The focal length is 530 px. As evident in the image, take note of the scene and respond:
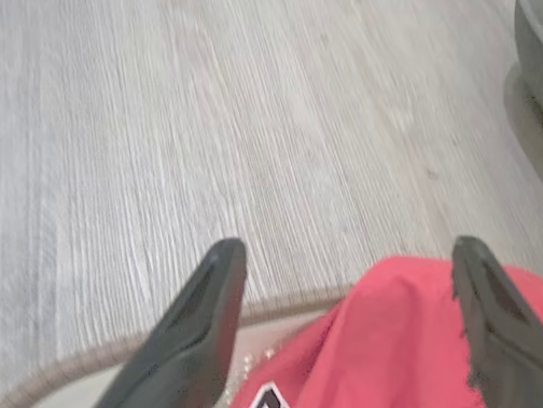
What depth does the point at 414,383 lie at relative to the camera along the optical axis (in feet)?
0.896

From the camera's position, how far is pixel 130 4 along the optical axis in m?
0.577

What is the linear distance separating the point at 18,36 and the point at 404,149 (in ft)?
1.274

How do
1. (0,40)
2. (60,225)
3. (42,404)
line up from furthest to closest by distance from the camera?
1. (0,40)
2. (60,225)
3. (42,404)

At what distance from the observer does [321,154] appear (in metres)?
0.499

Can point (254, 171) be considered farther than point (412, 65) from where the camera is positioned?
No

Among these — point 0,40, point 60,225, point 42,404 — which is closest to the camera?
point 42,404

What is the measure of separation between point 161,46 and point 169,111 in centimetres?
8.2

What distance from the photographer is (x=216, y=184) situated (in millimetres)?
477

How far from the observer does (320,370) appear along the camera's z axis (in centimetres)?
26.6

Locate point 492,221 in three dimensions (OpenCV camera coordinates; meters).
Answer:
(0.208, 0.017, 0.475)

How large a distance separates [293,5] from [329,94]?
0.132 meters

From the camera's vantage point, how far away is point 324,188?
1.579 feet

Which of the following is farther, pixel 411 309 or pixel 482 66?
pixel 482 66

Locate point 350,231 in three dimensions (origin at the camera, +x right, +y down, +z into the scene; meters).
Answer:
(0.069, 0.024, 0.462)

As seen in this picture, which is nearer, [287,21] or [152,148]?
[152,148]

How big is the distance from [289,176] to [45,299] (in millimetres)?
214

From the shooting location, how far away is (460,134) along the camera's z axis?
20.57 inches

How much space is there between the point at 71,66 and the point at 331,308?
385 mm

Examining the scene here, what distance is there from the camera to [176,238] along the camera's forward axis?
1.478 feet

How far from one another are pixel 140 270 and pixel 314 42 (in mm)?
302

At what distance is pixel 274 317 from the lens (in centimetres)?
26.9

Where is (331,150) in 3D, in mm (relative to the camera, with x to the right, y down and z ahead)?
(57, -52, 502)
